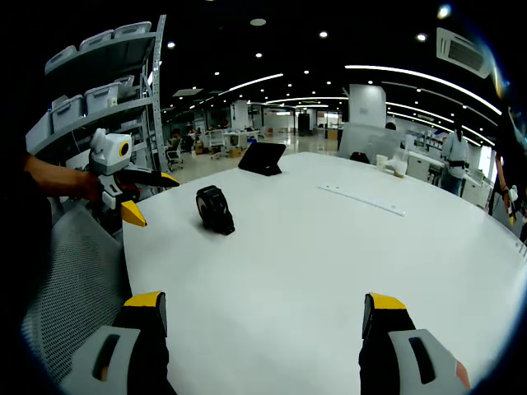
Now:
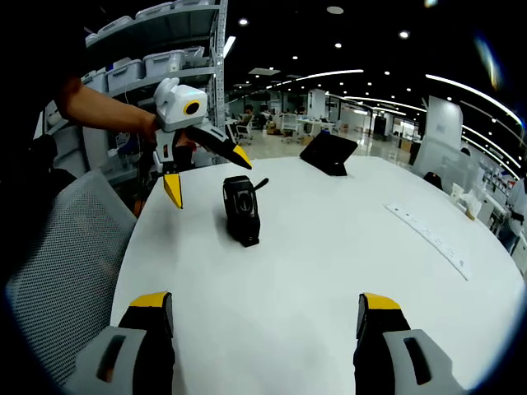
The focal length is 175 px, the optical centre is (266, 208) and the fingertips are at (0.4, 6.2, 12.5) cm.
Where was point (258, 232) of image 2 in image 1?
[233, 223]
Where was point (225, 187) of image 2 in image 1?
[199, 196]
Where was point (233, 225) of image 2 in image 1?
[213, 222]
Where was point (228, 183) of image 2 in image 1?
[202, 192]
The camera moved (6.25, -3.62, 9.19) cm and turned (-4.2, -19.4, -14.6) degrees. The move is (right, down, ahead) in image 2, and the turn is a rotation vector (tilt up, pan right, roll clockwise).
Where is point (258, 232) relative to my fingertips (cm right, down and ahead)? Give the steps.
Match in image 1: (233, 223)
Lens distortion: small
Corrected for the turn = (233, 223) rotated by (4.2, 19.4, 14.6) degrees = (291, 209)
Shift in x = 291 - 258 = 33 px
Pixels from centre = 291 - 266 = 25 px
Depth = (focal length * move right - pixels from centre * move ahead) / shift = (175 * 6.25 - 25 * 9.19) / 33 = (1093.75 - 229.75) / 33 = 864 / 33 = 26.2 cm
Right of the camera = (x - centre x) * depth / focal length = (258 - 266) * 26.2 / 175 = -1.2 cm
Down from the camera = (y - centre y) * depth / focal length = (232 - 208) * 26.2 / 175 = 3.6 cm
Offset = (right, down, depth) - fingertips = (-1.2, 3.6, 26.2) - (0.4, 6.2, 12.5) = (-1.6, -2.6, 13.7) cm
Between the fingers? no
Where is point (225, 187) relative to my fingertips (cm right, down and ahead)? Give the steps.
Match in image 1: (199, 196)
Lens distortion: too large to triangulate
Depth by eye ≈ 27.4 cm
Right of the camera ≈ -6.6 cm
Down from the camera ≈ -3.5 cm
Offset = (right, down, depth) - fingertips = (-6.6, -3.5, 27.4) - (0.4, 6.2, 12.5) = (-7.0, -9.7, 14.9) cm
Between the fingers? no
